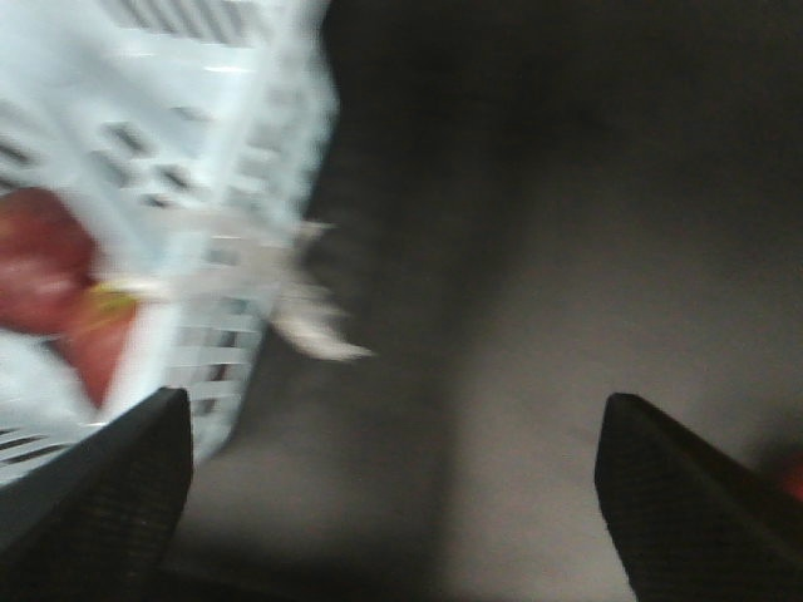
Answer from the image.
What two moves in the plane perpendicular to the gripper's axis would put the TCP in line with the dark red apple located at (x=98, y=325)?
left by 0.140 meters / down by 0.051 meters

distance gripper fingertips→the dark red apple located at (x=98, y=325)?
~0.221 meters

